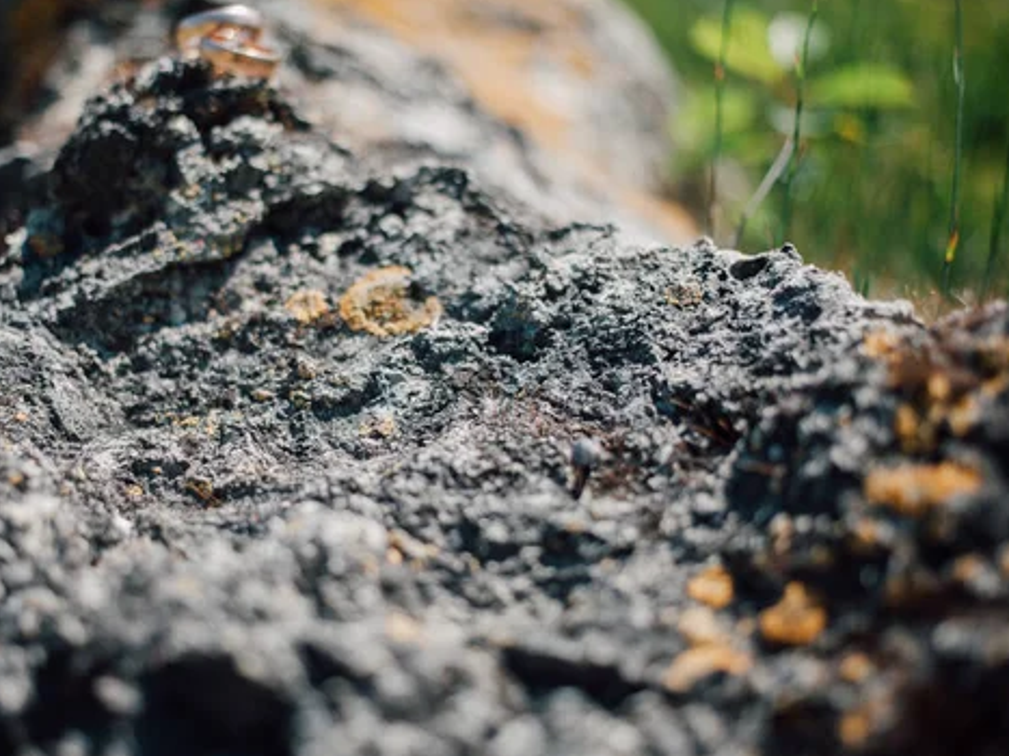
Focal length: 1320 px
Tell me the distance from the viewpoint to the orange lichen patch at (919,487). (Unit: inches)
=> 8 in
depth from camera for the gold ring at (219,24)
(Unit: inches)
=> 13 in
